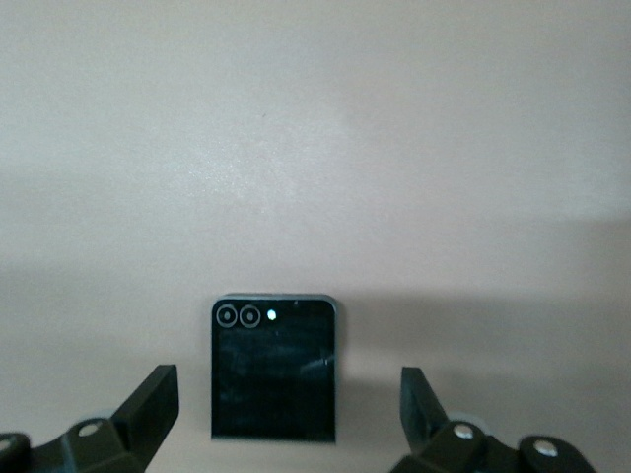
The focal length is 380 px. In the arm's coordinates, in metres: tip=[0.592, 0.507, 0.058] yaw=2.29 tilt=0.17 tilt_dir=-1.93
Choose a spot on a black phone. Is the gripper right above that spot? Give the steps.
Black phone: pixel (273, 371)
Going straight down, the gripper lands at: (305, 347)
Gap right in the picture ≈ -0.018 m
Gap up in the picture ≈ -0.013 m
Picture right, in the arm's axes = (cos(yaw), sin(yaw)) = (cos(2.29), sin(2.29)) = (-0.659, 0.752)
Picture up, in the arm's axes = (-sin(yaw), cos(yaw)) = (-0.752, -0.659)
Move = gap right × picture right + gap up × picture up = -0.018 × (-0.659, 0.752) + (-0.013) × (-0.752, -0.659) = (0.022, -0.005) m
Goal = tip + move = (0.592, 0.507) + (0.022, -0.005) = (0.614, 0.502) m
Length of the move = √(0.022² + (-0.005)²) = 0.023 m
Lined up (within 0.02 m)? 0.023 ≥ 0.02, so no
